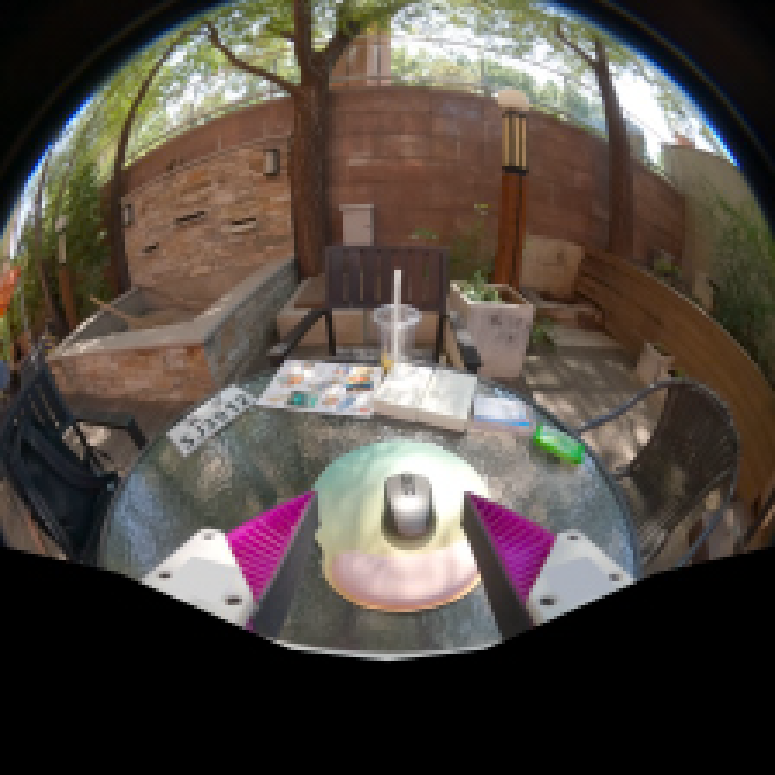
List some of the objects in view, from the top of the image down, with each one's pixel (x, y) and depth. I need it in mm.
- wooden lamp post: [510, 212], 1716 mm
- black chair: [361, 278], 1120 mm
- white stone planter: [499, 330], 1679 mm
- clear plastic cup: [396, 330], 532 mm
- colorful sticker sheet: [309, 385], 552 mm
- open book: [434, 396], 490 mm
- white license plate sign: [188, 434], 435 mm
- green plastic package: [548, 437], 418 mm
- gray computer mouse: [406, 499], 318 mm
- round pastel mouse pad: [371, 569], 265 mm

